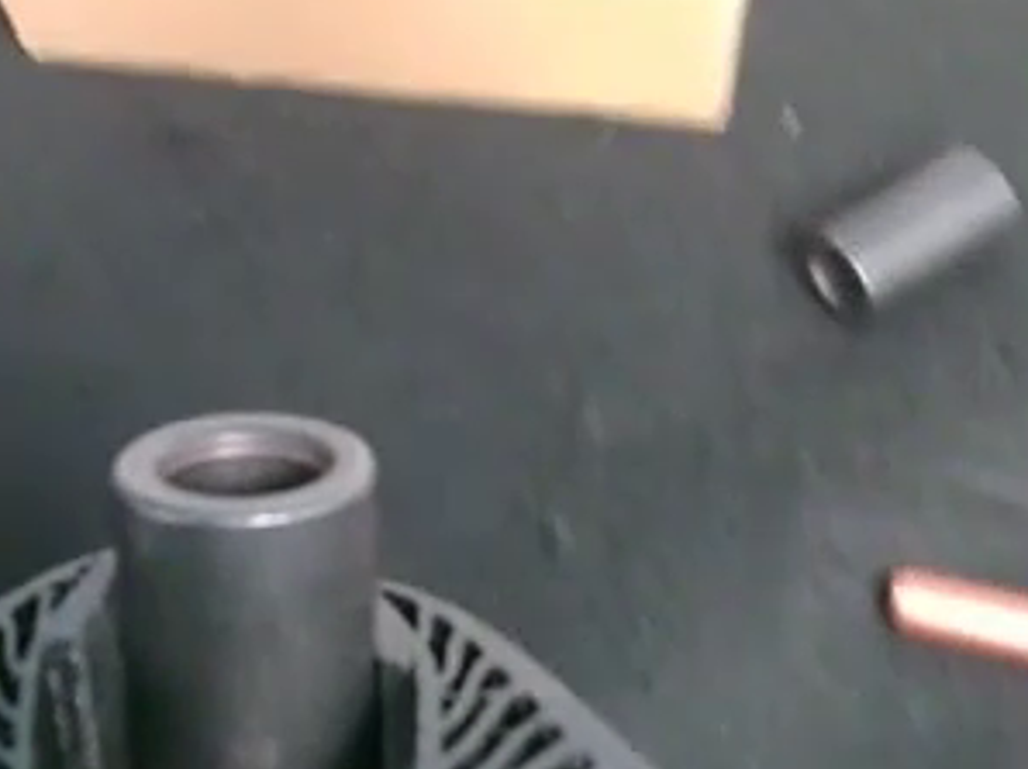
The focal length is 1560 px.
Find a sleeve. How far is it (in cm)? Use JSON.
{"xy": [239, 643], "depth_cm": 11.2}
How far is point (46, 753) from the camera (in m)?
0.108
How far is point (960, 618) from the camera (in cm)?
24.8
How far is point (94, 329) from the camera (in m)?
0.312
